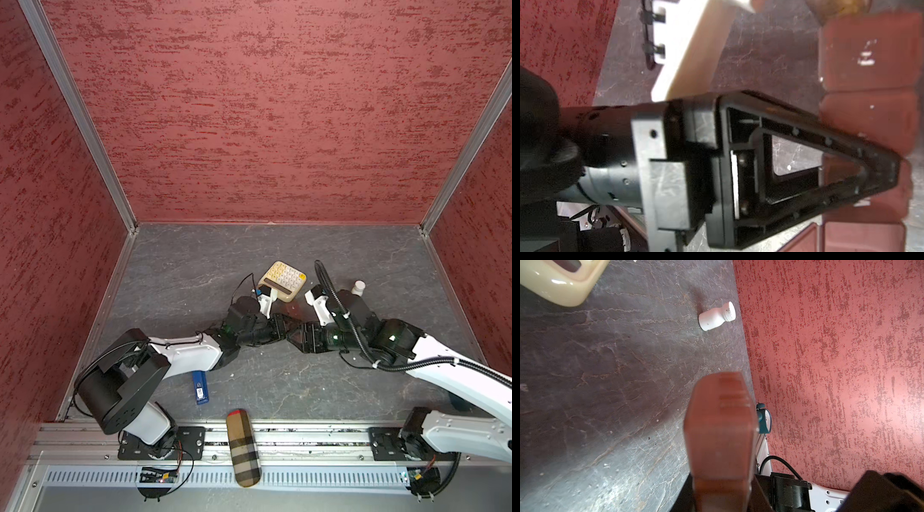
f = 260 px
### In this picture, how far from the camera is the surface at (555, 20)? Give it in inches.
Looking through the camera, the surface at (555, 20) is about 22.8 in away.

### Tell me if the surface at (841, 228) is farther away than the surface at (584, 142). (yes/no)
no

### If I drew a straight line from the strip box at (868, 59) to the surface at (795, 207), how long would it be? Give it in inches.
Straight-line distance, the strip box at (868, 59) to the surface at (795, 207): 2.6 in.

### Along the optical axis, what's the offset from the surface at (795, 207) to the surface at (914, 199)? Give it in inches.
Along the optical axis, the surface at (914, 199) lies beyond the surface at (795, 207) by 3.3 in.

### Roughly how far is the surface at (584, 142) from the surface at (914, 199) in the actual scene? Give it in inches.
Taking depth into account, the surface at (584, 142) and the surface at (914, 199) are 9.4 in apart.

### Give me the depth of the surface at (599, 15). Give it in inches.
Relative to the camera, the surface at (599, 15) sits at a depth of 24.9 in.

